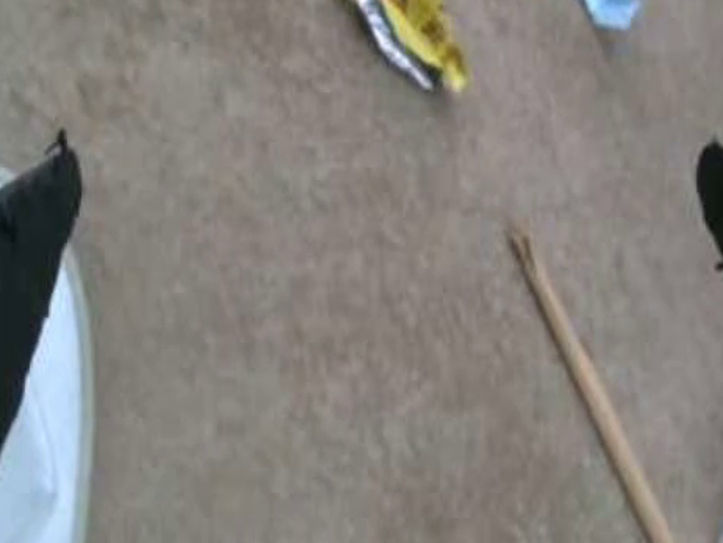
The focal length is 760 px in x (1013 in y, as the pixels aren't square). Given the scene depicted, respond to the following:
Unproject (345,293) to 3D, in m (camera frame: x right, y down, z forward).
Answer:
(-0.011, 0.009, 0.456)

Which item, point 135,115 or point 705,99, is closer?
point 135,115

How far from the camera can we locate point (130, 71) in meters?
0.415

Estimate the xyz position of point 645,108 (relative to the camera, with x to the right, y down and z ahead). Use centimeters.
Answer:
(25.7, -11.2, 69.0)

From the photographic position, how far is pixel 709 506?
58.5 cm

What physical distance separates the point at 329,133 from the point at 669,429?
31.3 cm

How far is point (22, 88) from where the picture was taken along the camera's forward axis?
378mm

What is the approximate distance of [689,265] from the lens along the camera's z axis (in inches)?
25.88

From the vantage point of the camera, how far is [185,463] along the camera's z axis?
37.8 centimetres

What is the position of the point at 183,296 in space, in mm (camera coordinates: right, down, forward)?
(-95, 10, 398)

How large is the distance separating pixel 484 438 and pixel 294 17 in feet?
0.777

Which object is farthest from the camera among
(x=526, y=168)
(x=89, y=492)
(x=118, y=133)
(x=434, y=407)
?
(x=526, y=168)

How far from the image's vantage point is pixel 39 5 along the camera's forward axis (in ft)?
1.295

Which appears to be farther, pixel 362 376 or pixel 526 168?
pixel 526 168

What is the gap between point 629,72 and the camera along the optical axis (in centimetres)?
69.2

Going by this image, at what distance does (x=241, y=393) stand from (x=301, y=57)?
0.175 metres

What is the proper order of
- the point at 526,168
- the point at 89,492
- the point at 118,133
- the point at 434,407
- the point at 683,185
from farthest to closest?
the point at 683,185 → the point at 526,168 → the point at 434,407 → the point at 118,133 → the point at 89,492

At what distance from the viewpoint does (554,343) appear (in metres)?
0.544

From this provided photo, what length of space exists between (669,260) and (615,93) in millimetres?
119

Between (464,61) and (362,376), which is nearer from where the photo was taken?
(362,376)

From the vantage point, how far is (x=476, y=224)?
0.532 m

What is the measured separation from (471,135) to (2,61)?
319 mm

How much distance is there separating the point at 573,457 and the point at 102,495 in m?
0.313
